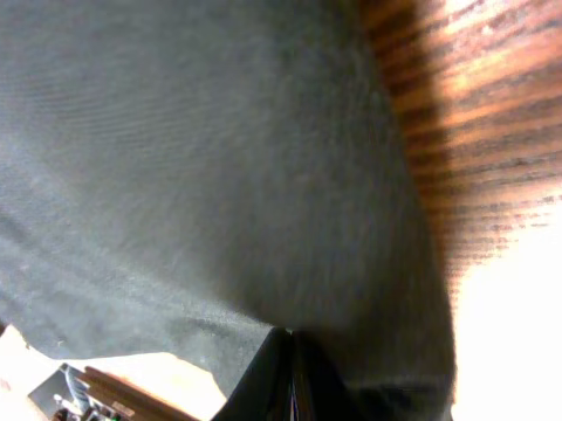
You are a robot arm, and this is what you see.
Q: Tell me: the surface at (230, 350) or the surface at (285, 88), which is nearer the camera?
A: The surface at (285, 88)
Q: Can you tell how far the surface at (404, 153) is from the camera? Answer in cm.
A: Approximately 6.2 centimetres
Q: If I'm looking through this camera, how far away is the surface at (184, 246)? Answer in cm.
A: Approximately 10.4 centimetres
Q: the surface at (324, 45) or the surface at (136, 299) nearer to camera
A: The surface at (324, 45)
Q: how far is the surface at (184, 246) from the surface at (324, 45) in real life
Answer in cm.
A: Approximately 6.9 centimetres
Q: From where this photo was taken, how far away is the surface at (525, 250)? Answer in cm.
A: Approximately 6.2 centimetres
Q: How far apart, point to point, are the surface at (404, 153) and the surface at (230, 350)? Answer in cm.
A: Approximately 10.8 centimetres
